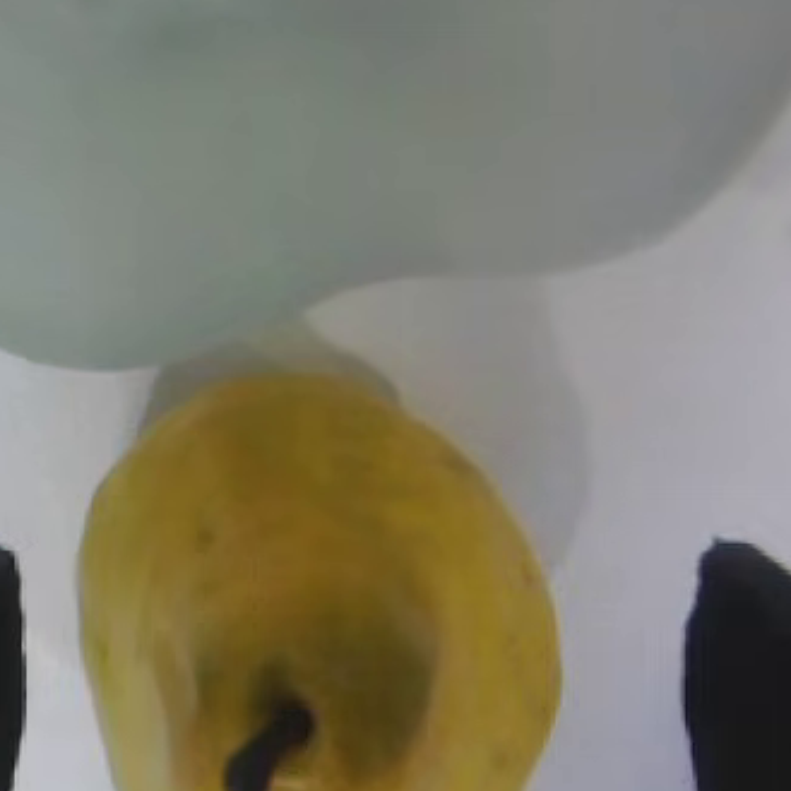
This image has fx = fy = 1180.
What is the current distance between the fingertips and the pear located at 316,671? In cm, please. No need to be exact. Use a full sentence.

From the fingertips, the distance to the pear located at 316,671 comes to 1 centimetre.

